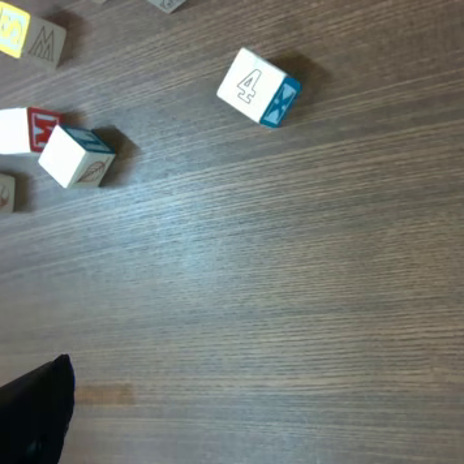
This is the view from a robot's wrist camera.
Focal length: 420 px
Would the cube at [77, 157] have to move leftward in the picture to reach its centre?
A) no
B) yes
A)

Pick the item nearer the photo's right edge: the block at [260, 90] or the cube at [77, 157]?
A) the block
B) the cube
A)

